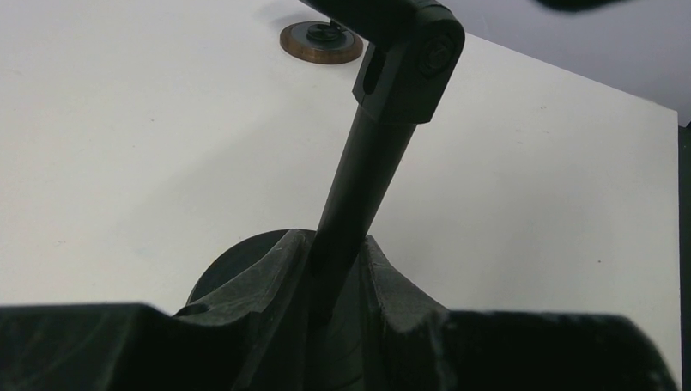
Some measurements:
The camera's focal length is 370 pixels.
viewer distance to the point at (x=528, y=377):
3.0 cm
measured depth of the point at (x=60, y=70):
32.2 cm
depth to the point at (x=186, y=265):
21.2 cm
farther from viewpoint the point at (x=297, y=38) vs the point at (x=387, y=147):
the point at (x=297, y=38)
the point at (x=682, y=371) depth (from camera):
20.8 cm
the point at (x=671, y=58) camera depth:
43.2 cm
